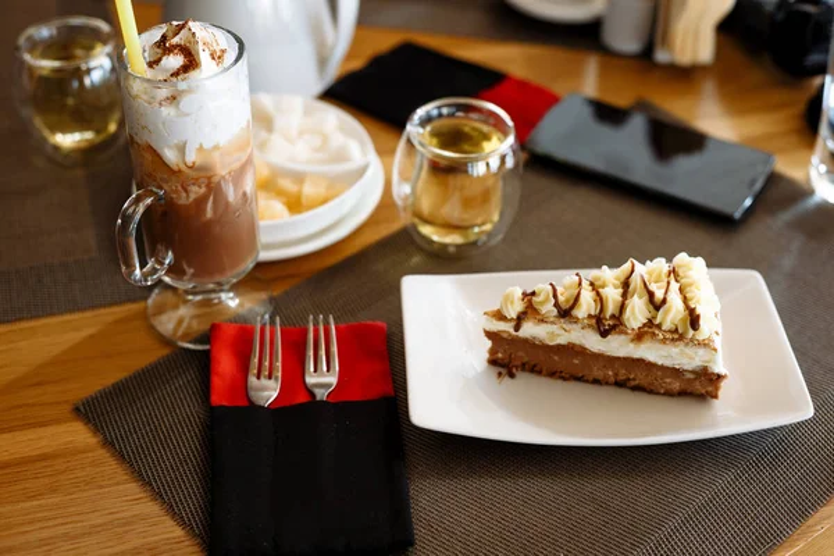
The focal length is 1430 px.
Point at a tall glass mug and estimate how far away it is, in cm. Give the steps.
Position in the image: (189, 193)
Opposite edges: (186, 346), (200, 24)
Size in pixels = sqrt((200 - 186)**2 + (346 - 24)**2) = 322 px
True size ~ 17.5 cm
Depth = focal length * true size / size in pixels = 1430 * 17.5 / 322 = 77.7 cm
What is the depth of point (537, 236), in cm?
91.1
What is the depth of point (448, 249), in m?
0.901
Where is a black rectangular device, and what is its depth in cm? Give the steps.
Position in the image: (653, 156)
Opposite edges: (540, 123), (762, 186)
Size in pixels = sqrt((762 - 540)**2 + (186 - 123)**2) = 231 px
True size ~ 15.6 cm
Depth = focal length * true size / size in pixels = 1430 * 15.6 / 231 = 96.6 cm
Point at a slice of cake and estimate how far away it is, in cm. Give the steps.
Position in the image: (617, 328)
Opposite edges: (484, 328), (720, 328)
Size in pixels = 720 - 484 = 236 px
True size ~ 12.8 cm
Depth = focal length * true size / size in pixels = 1430 * 12.8 / 236 = 77.6 cm
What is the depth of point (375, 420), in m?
0.764
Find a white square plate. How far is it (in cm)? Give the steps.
Position in the image: (588, 405)
Opposite edges: (407, 363), (805, 388)
Size in pixels = sqrt((805 - 407)**2 + (388 - 363)**2) = 399 px
True size ~ 21.6 cm
Depth = focal length * true size / size in pixels = 1430 * 21.6 / 399 = 77.4 cm
